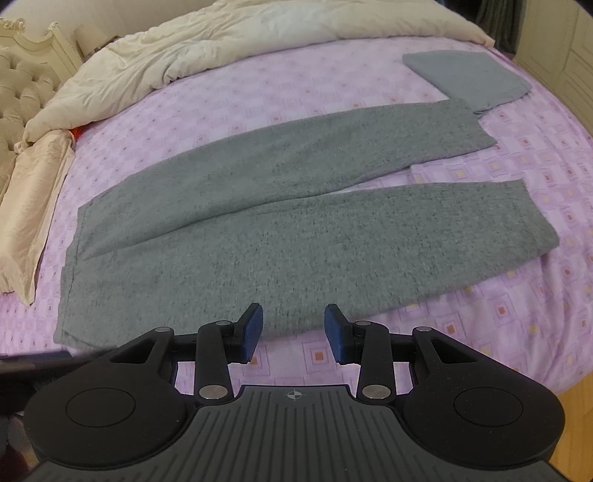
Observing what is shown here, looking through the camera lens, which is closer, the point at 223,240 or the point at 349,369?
the point at 349,369

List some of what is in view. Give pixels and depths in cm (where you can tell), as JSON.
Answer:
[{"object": "folded grey cloth", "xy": [467, 80]}, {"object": "purple bedsheet", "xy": [537, 297]}, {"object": "cream duvet", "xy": [241, 48], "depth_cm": 54.1}, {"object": "beige pillow", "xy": [33, 208]}, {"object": "tufted headboard", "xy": [22, 93]}]

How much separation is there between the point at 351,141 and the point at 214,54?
0.536 metres

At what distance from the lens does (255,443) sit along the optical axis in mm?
44

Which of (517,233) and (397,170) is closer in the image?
(517,233)

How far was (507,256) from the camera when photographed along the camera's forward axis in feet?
0.629

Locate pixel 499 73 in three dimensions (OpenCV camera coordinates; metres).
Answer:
(0.386, -0.339, 0.332)

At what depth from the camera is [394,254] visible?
0.224 meters

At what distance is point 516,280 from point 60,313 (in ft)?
1.840

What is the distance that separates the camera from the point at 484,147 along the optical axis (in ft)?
0.832

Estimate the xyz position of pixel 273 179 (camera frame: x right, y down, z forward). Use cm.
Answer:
(-2.1, -8.1, 29.5)

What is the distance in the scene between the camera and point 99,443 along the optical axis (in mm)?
36

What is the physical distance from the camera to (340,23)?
47.8cm

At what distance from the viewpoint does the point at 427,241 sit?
0.221 metres

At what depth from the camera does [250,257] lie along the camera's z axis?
260mm

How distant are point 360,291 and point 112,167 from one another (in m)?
0.525

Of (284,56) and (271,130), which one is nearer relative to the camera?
(271,130)

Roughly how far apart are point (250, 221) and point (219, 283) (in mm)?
68
